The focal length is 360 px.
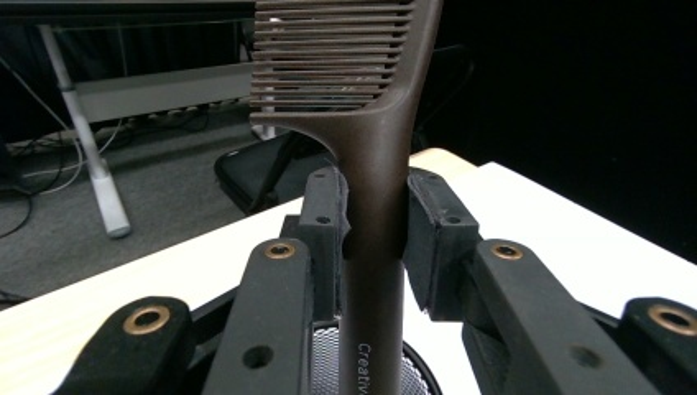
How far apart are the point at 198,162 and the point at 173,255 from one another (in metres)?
1.335

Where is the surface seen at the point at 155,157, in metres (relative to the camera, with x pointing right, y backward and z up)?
(-0.861, -1.581, 0.180)

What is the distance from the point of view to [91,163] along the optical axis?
1.325 metres

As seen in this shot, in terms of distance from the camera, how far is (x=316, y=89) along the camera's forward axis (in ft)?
0.305

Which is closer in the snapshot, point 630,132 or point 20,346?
point 20,346

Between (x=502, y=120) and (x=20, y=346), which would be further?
(x=502, y=120)

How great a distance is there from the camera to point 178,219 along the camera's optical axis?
1.283 meters

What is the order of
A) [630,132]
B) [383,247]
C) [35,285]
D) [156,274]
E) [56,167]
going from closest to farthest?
[383,247] → [156,274] → [630,132] → [35,285] → [56,167]

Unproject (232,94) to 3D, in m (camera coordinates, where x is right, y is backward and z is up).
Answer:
(-0.514, -1.575, 0.456)

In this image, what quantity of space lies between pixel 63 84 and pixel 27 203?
18.67 inches

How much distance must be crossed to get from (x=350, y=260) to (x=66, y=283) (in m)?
1.270

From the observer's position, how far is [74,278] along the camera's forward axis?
3.443ft

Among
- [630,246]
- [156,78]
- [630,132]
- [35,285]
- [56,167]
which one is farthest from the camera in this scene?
[56,167]

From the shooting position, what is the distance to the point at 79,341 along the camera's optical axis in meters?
0.281

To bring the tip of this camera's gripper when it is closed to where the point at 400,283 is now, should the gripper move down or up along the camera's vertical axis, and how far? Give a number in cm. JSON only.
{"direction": "down", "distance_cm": 2.3}

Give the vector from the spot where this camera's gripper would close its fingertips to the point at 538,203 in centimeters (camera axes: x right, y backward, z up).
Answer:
(23.3, -34.4, -0.5)

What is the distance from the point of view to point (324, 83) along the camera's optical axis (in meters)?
0.093

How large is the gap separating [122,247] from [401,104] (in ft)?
4.324

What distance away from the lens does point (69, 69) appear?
130.1 cm

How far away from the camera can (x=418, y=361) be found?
170mm

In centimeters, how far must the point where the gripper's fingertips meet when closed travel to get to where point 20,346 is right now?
32.9

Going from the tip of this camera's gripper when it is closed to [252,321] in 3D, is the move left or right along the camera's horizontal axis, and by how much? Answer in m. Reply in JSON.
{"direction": "left", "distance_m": 0.025}

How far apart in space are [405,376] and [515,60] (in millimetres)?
1018

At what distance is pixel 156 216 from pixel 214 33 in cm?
80.7

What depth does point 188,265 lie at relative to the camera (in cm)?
35.1

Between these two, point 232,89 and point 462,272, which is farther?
point 232,89

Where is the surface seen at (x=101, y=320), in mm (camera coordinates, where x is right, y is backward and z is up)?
(-208, -297, -103)
